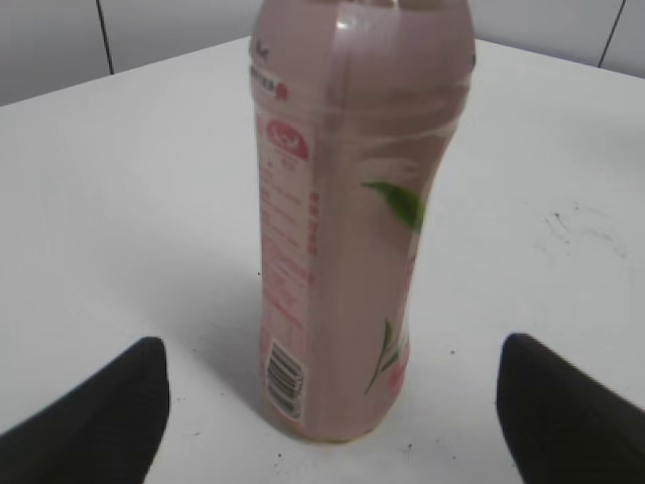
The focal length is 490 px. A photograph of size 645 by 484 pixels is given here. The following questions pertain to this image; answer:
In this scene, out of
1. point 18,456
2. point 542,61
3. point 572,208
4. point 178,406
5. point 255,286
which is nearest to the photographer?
point 18,456

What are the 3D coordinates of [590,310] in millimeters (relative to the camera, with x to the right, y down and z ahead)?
(141, 45, 264)

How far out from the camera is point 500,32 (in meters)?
0.648

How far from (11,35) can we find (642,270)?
54.6 cm

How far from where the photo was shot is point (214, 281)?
0.260 m

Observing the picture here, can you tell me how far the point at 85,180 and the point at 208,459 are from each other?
21.5 cm

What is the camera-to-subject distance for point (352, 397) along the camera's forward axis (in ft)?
0.590

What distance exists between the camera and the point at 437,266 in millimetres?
285

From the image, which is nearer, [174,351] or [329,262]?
[329,262]

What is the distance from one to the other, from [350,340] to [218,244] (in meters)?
0.141

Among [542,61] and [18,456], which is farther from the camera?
[542,61]

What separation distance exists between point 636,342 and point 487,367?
0.082 meters

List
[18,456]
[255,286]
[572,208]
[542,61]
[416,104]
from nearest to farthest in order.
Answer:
[18,456], [416,104], [255,286], [572,208], [542,61]

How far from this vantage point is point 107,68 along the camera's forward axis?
0.556 meters

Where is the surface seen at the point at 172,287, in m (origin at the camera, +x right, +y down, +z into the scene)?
(-0.077, 0.032, 0.255)

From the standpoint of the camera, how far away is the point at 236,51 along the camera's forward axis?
1.787ft

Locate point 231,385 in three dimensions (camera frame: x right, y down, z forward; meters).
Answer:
(-0.039, 0.068, 0.211)

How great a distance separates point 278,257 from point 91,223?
7.26 inches

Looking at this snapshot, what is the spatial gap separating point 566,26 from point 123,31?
1.691ft

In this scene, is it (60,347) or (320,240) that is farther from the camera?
(60,347)

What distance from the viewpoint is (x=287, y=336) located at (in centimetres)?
17.1

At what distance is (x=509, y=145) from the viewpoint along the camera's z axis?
0.409 metres

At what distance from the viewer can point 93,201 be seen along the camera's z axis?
0.310 meters
